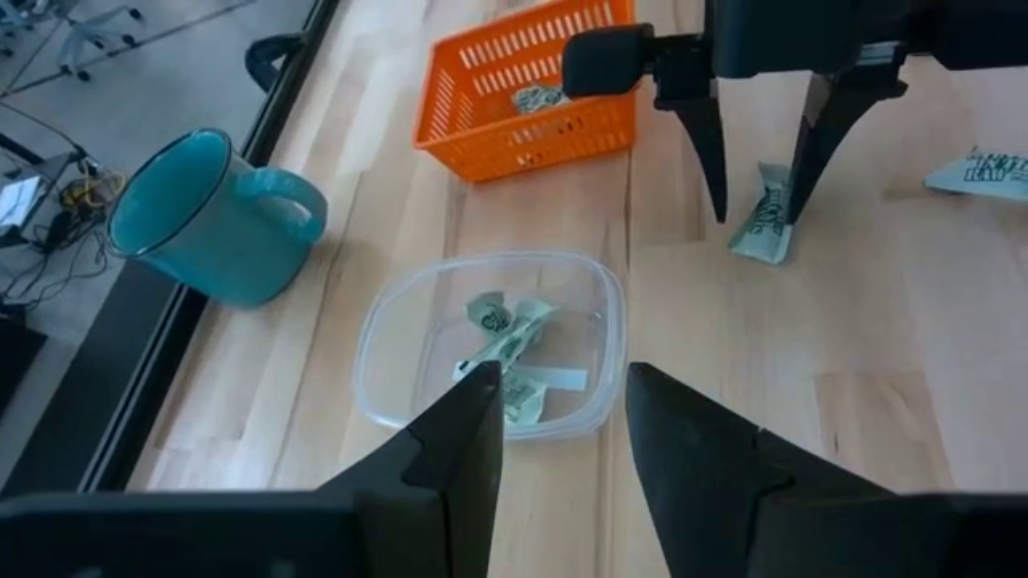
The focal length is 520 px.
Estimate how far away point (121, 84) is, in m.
3.20
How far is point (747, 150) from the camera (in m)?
0.31
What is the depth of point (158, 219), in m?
0.39
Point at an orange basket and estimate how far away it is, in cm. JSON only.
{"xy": [490, 142], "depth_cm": 33.5}
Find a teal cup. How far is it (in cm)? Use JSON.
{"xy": [219, 219], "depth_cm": 34.7}
